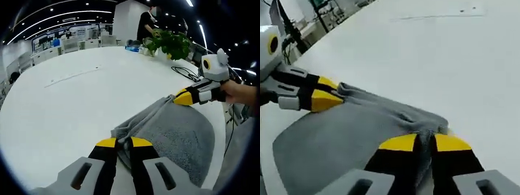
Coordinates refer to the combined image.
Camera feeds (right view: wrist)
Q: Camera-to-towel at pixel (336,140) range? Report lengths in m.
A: 0.175 meters
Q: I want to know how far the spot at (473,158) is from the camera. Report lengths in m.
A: 0.072 meters
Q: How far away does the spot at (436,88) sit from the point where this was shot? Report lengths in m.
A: 0.191 meters
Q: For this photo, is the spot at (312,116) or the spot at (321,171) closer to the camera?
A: the spot at (321,171)
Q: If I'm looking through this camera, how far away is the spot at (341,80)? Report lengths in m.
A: 0.314 meters
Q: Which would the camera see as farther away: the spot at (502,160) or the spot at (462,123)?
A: the spot at (462,123)
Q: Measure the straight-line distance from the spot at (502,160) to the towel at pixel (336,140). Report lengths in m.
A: 0.174 meters
